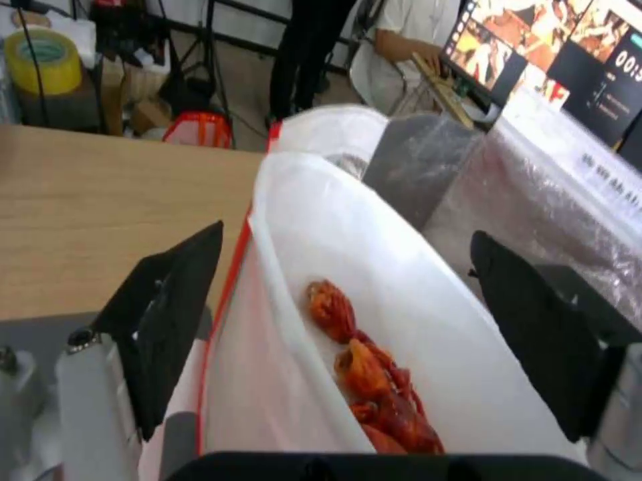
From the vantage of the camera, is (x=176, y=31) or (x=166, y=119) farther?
(x=176, y=31)

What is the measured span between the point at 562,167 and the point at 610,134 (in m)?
1.114

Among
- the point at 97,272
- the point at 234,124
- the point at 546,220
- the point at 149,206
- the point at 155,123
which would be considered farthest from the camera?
the point at 234,124

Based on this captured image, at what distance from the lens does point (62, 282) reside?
1.234 feet

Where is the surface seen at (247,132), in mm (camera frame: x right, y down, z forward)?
(-458, -505, 2032)

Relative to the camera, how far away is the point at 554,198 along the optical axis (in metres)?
0.235

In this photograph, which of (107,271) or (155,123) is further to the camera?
(155,123)

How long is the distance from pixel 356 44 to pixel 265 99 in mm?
729

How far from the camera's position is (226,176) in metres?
0.583

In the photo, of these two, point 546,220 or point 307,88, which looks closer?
point 546,220

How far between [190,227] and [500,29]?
1.136 metres

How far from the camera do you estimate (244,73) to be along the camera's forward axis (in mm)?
2429

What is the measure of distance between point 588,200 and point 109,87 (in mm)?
1605

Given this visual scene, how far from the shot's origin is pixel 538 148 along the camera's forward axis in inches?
9.29

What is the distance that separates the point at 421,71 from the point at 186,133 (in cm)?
104.3

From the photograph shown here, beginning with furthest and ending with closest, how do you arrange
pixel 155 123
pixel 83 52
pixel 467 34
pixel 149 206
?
pixel 155 123
pixel 467 34
pixel 83 52
pixel 149 206

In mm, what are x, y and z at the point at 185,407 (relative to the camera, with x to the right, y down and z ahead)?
(-146, 136, 350)

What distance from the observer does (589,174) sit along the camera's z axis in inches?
8.75

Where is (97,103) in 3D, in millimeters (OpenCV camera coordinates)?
(-554, -254, 800)

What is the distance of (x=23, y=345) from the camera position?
0.328 metres

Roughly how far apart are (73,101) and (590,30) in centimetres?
143.8

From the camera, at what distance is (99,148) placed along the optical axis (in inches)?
20.03

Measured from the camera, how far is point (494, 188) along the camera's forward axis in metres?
0.260
